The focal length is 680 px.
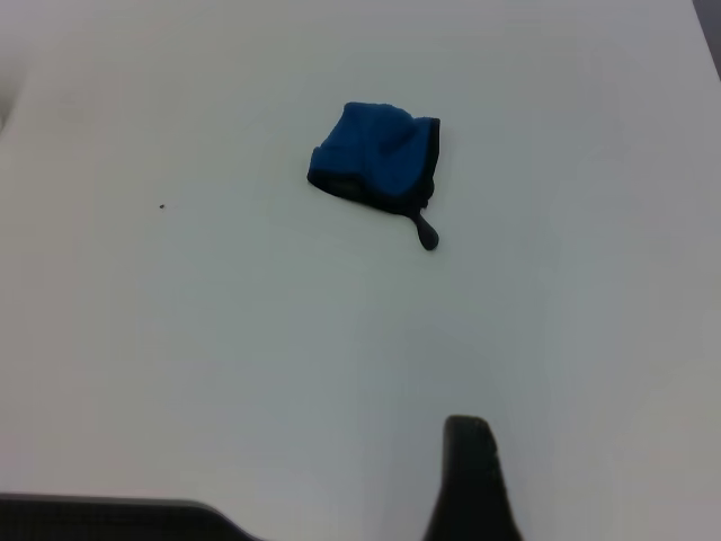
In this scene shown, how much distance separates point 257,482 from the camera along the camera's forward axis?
462mm

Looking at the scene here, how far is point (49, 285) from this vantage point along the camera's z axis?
1.775 ft

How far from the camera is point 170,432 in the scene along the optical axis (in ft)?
1.58

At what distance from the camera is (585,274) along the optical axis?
0.55 meters

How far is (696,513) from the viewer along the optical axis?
45.5 centimetres

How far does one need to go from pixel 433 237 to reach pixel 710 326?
0.22m

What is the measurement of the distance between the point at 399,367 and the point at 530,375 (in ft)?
0.32

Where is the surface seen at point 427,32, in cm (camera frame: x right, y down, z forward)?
(7.5, -25.0, 70.5)

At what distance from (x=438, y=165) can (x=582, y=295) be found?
0.559 feet

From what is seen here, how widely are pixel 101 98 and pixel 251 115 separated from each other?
142 mm

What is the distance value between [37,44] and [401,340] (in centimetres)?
47.8

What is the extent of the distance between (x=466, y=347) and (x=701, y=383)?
0.558 feet

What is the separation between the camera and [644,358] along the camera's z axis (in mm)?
514

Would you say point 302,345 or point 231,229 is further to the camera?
point 231,229

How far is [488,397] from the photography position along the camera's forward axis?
0.50 meters

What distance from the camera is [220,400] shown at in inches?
19.41

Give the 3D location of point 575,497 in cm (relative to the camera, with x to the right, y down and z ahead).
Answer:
(14.7, 14.7, 46.0)

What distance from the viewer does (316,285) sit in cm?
54.4

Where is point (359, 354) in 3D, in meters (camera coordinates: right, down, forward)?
(0.004, 0.059, 0.513)

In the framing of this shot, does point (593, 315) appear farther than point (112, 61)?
No

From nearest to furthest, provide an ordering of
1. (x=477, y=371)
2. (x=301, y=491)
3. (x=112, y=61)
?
(x=301, y=491)
(x=477, y=371)
(x=112, y=61)

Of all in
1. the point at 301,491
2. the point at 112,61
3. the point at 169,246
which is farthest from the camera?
the point at 112,61

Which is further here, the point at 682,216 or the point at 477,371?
the point at 682,216
